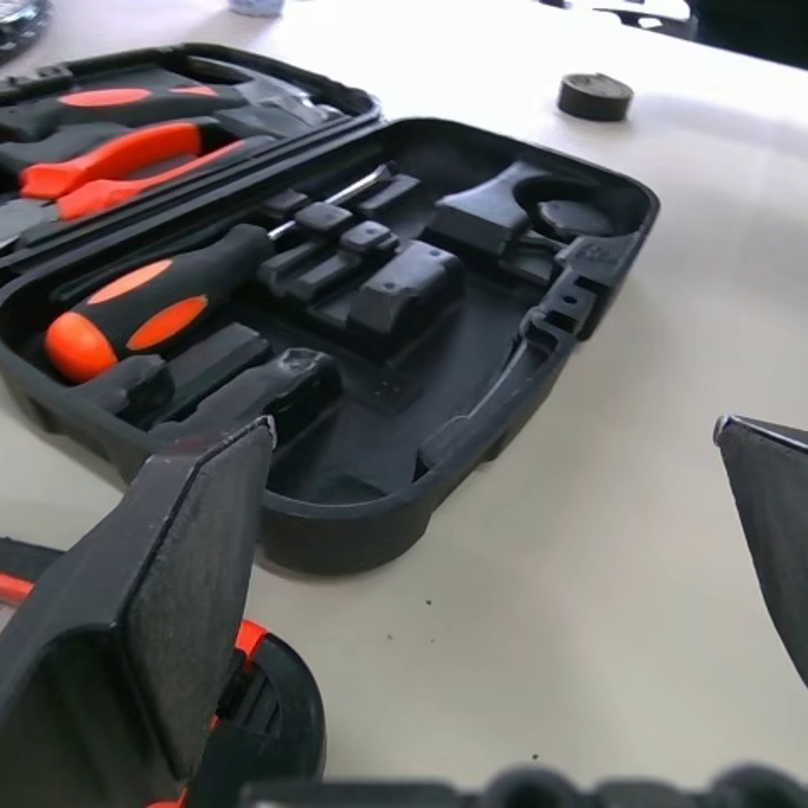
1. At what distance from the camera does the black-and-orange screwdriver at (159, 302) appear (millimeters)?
about 198 mm
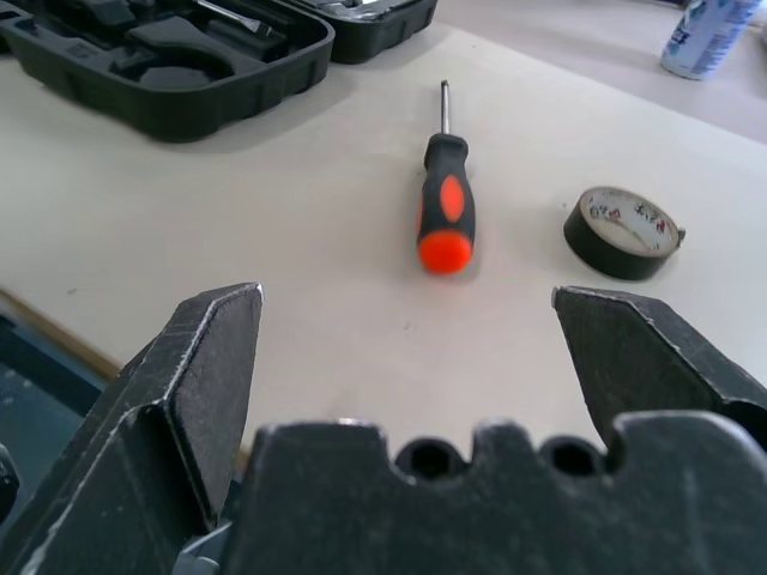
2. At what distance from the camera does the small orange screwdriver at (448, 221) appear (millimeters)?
about 202 mm
